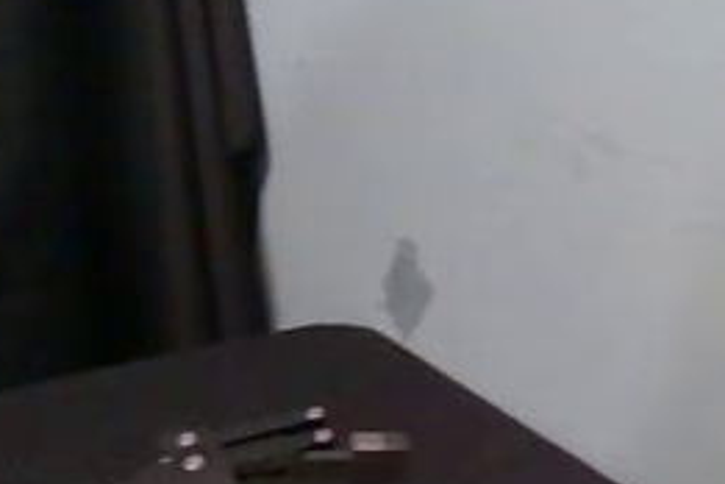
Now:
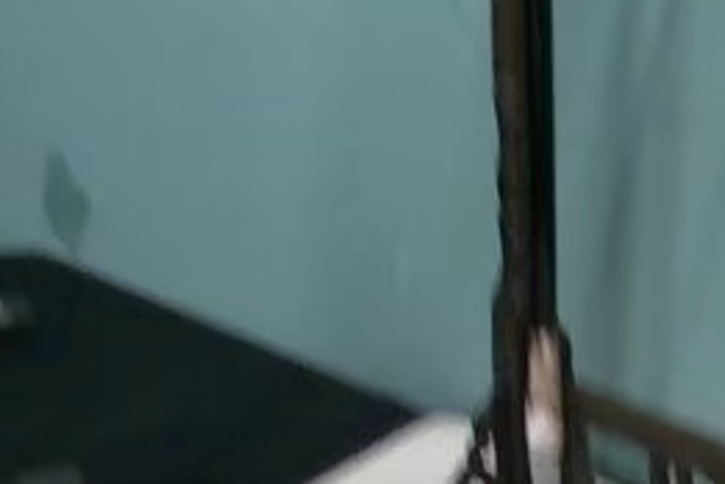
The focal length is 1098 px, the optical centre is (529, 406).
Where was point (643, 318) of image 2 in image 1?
out of view
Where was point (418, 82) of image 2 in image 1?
out of view
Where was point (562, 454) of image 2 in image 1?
out of view
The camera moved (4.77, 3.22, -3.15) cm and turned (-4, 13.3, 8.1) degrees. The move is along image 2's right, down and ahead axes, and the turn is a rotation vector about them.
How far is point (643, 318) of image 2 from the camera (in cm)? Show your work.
In image 1: out of view, so can't triangulate
Estimated depth ~ 46.8 cm
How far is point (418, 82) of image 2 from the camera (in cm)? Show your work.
In image 1: out of view, so can't triangulate
Estimated depth ~ 49.7 cm
